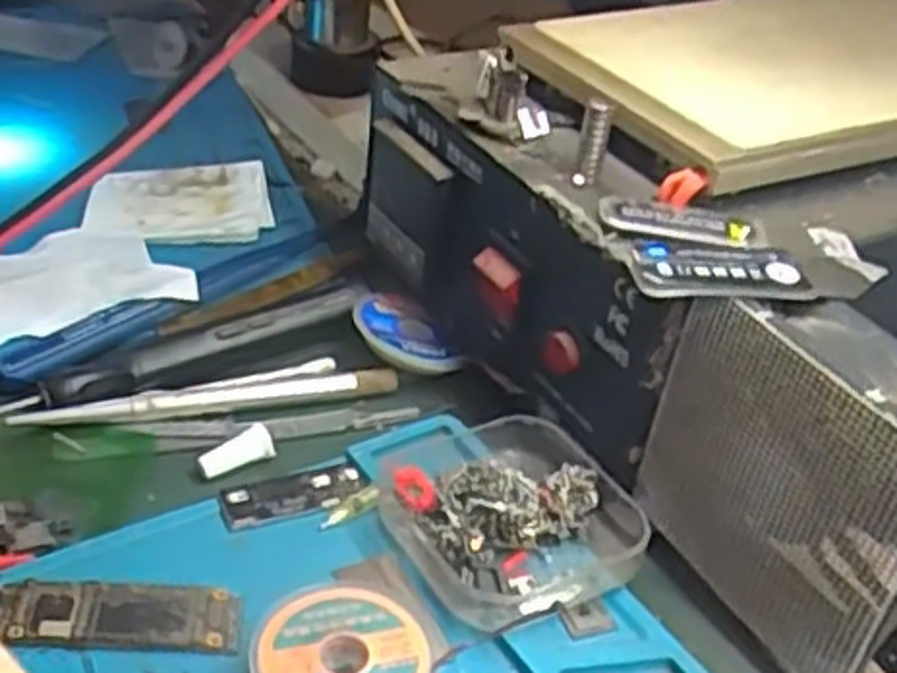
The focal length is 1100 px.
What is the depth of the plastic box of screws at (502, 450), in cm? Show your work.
Edges: (405, 554), (614, 481)
Actual size ≈ 6.4 cm
Apparent size = √((614 − 405)² + (554 − 481)²) = 221 px
Distance = focal length × actual size / apparent size = 1100 × 6.4 / 221 = 31.9 cm
